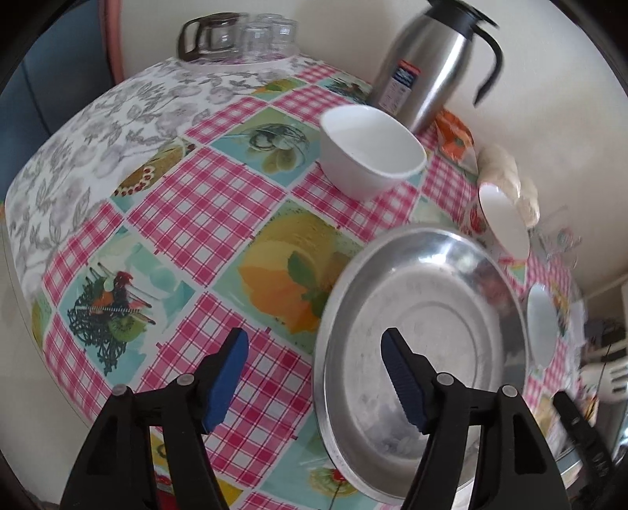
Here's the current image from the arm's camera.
[INFO] range to the spot at (203, 245): 0.197 metres.
[INFO] further back: the spot at (236, 80) or the spot at (486, 361): The spot at (236, 80).
[INFO] farther object (the spot at (367, 432) | the spot at (309, 371)): The spot at (309, 371).
[INFO] measured depth of the spot at (455, 166): 0.338 metres.
